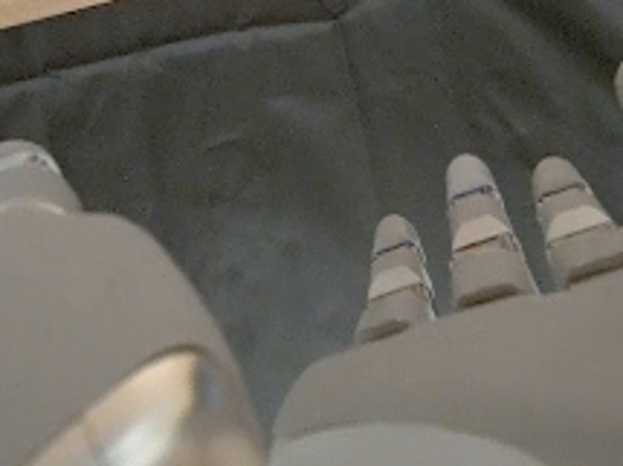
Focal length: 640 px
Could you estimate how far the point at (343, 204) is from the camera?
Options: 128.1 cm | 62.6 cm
62.6 cm
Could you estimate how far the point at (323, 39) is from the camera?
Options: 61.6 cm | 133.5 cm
61.6 cm
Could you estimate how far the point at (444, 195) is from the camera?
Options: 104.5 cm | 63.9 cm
63.9 cm
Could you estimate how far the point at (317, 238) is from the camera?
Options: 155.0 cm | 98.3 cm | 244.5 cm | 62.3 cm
62.3 cm
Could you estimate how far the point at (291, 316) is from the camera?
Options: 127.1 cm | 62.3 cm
62.3 cm
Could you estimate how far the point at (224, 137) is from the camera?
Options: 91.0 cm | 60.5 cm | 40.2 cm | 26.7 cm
60.5 cm
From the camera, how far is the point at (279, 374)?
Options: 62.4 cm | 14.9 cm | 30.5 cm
62.4 cm
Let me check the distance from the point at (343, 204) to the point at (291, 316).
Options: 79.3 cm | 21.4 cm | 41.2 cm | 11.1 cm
11.1 cm
